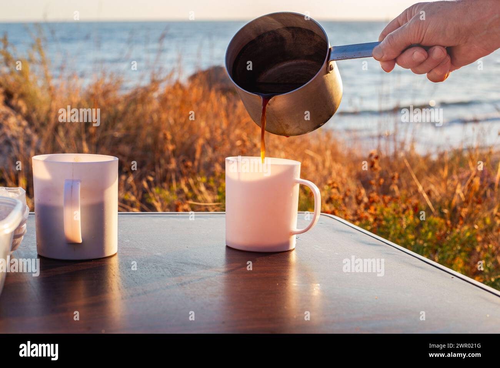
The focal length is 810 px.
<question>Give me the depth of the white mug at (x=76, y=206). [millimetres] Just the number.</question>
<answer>741</answer>
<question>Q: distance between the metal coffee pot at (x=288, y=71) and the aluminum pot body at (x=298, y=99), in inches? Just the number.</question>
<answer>4.1</answer>
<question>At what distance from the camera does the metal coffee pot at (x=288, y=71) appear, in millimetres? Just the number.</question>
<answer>901</answer>
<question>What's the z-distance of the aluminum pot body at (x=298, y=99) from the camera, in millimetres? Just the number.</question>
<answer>806</answer>
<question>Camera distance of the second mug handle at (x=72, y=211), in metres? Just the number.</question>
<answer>0.741</answer>
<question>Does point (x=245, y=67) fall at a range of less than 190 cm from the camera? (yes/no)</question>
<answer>Yes.</answer>
